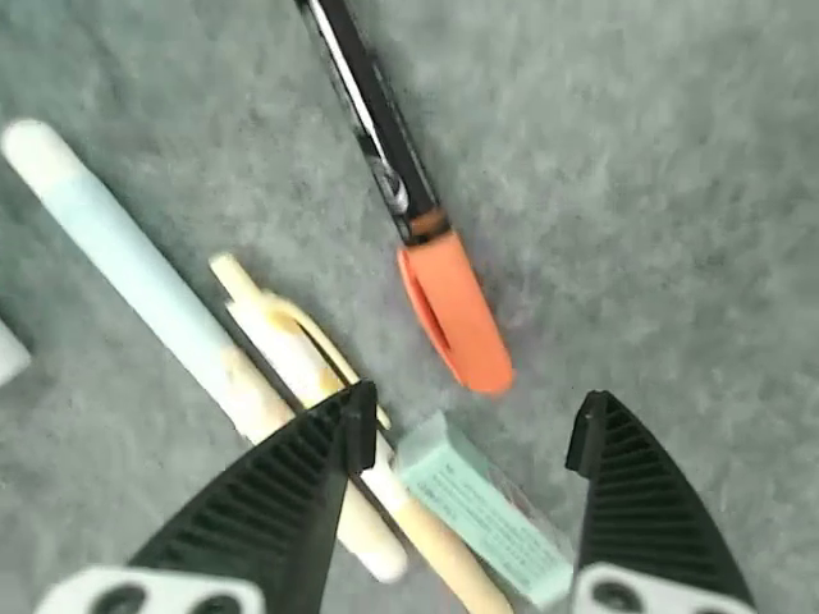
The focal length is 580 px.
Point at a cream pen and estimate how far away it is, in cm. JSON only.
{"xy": [301, 371], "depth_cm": 13.2}
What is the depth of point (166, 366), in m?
0.142
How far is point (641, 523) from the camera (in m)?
0.088
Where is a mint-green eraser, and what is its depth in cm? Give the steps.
Pixel: (480, 513)
Opposite edges: (462, 538), (513, 486)
Apparent span = sqrt((513 - 462)^2 + (538 - 486)^2) = 73 px
Actual span: about 1.9 cm
Depth = focal length * actual span / apparent span = 580 * 1.9 / 73 = 15.1 cm
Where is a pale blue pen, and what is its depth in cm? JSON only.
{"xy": [142, 274], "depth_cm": 12.4}
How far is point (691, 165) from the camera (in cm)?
12.9
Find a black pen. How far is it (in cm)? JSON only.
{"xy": [403, 206], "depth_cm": 12.1}
